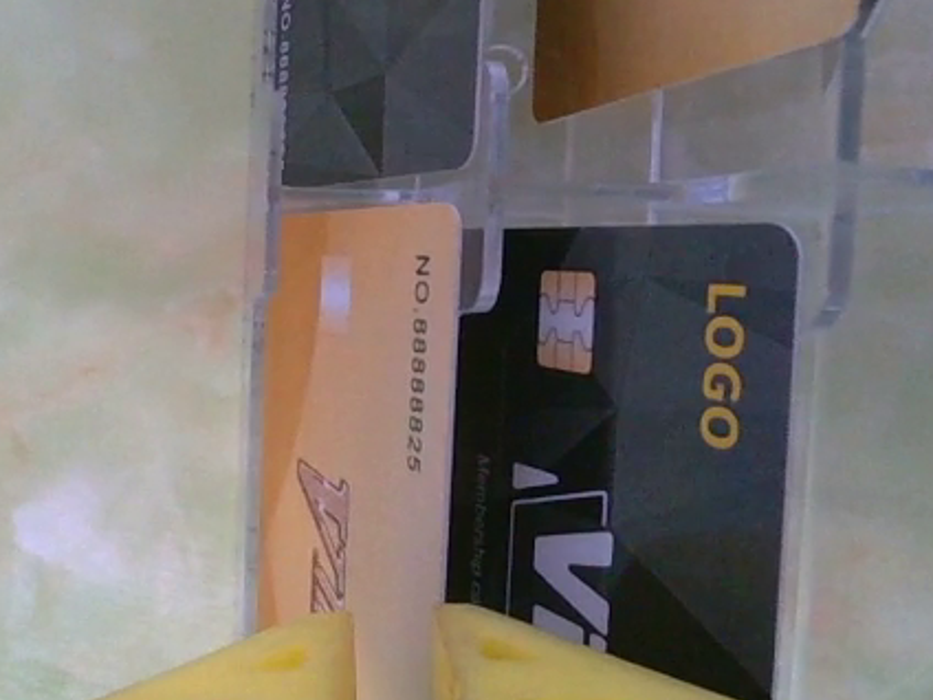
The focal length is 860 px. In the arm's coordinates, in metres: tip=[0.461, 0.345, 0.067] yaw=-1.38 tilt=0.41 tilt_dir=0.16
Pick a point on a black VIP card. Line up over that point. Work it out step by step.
Black VIP card: at (621, 432)
Where the gripper would land: (391, 640)
Error right in the image ≈ 0.025 m
Error up in the image ≈ 0.024 m
Image right, in the arm's axes = (cos(yaw), sin(yaw)) = (cos(-1.38), sin(-1.38)) = (0.190, -0.982)
Image up, in the arm's axes = (-sin(yaw), cos(yaw)) = (0.982, 0.190)
Move = error right × image right + error up × image up = 0.025 × (0.190, -0.982) + 0.024 × (0.982, 0.190) = (0.028, -0.020) m
Target = tip + move = (0.461, 0.345) + (0.028, -0.020) = (0.489, 0.325) m
Length of the move = √(0.028² + (-0.020)²) = 0.034 m
Lined up already (within 0.02 m)? 0.034 ≥ 0.02, so no
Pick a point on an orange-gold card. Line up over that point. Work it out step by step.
Orange-gold card: at (361, 315)
Where the gripper would land: (391, 640)
Error right in the image ≈ -0.002 m
Error up in the image ≈ 0.036 m
Image right, in the arm's axes = (cos(yaw), sin(yaw)) = (cos(-1.38), sin(-1.38)) = (0.190, -0.982)
Image up, in the arm's axes = (-sin(yaw), cos(yaw)) = (0.982, 0.190)
Move = error right × image right + error up × image up = -0.002 × (0.190, -0.982) + 0.036 × (0.982, 0.190) = (0.035, 0.009) m
Target = tip + move = (0.461, 0.345) + (0.035, 0.009) = (0.496, 0.354) m
Length of the move = √(0.035² + 0.009²) = 0.036 m
Lined up already (within 0.02 m)? 0.036 ≥ 0.02, so no
